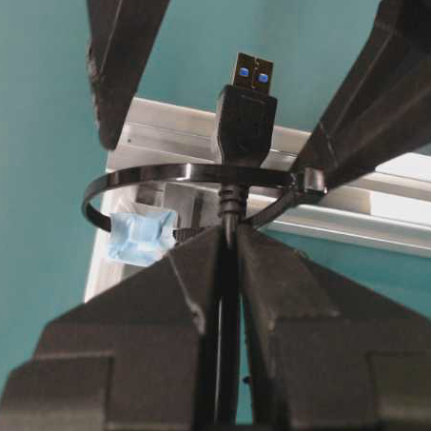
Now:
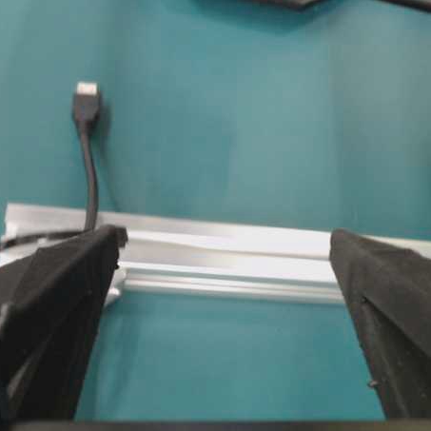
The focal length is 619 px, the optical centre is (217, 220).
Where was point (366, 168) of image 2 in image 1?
out of view
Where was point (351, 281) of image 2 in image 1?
on the gripper
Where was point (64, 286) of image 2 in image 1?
on the gripper
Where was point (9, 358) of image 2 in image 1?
on the gripper
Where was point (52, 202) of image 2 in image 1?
[182, 90]
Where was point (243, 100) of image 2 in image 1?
out of view
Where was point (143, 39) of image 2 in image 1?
out of view
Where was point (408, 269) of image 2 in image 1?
on the gripper
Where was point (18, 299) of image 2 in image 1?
on the gripper
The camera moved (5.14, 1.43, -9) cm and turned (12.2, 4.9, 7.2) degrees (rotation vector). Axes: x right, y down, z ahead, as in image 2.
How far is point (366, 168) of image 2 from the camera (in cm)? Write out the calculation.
Same point in image 1: out of view, so can't triangulate
Depth by eye ≈ 39.9 cm
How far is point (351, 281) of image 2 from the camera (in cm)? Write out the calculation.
Same point in image 1: it moves with the camera, so can't triangulate
Depth by eye ≈ 13.5 cm
